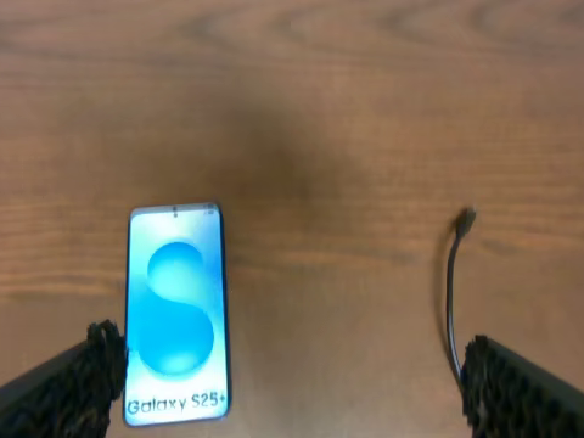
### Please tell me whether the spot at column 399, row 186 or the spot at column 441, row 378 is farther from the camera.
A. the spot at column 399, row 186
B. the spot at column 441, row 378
A

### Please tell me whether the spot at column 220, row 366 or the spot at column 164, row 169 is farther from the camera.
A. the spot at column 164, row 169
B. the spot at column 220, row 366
A

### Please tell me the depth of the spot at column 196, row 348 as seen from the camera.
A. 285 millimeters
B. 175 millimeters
A

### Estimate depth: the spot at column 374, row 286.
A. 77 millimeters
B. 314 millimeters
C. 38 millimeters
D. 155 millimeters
B

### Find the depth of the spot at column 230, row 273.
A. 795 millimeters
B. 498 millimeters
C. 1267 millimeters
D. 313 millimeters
D

